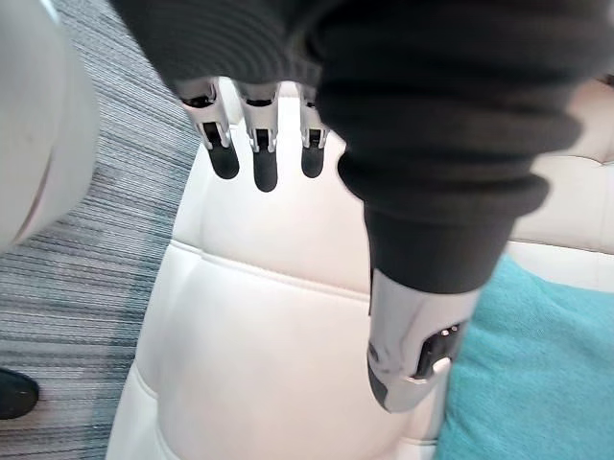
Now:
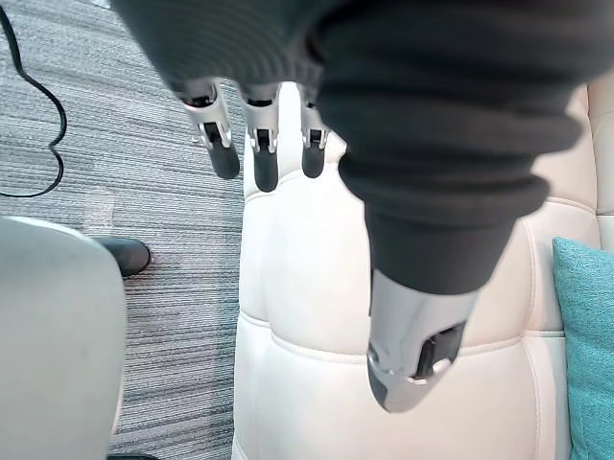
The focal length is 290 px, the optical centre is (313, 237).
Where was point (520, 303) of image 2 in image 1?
hidden
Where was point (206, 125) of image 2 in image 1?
on the gripper
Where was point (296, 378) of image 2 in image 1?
[213, 284]
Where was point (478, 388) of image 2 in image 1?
hidden
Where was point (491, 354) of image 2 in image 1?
hidden
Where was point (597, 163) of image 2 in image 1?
hidden
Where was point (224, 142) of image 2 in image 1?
on the gripper
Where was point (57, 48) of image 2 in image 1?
out of view
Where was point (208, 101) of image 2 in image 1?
on the gripper
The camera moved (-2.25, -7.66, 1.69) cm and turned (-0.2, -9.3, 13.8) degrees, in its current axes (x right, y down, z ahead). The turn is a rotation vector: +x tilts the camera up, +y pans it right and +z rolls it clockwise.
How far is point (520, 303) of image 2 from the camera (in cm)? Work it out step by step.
In image 1: hidden, so can't triangulate
Depth ≈ 36.4 cm
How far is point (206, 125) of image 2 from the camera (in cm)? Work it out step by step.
In image 1: it moves with the camera, so can't triangulate
Depth ≈ 13.6 cm
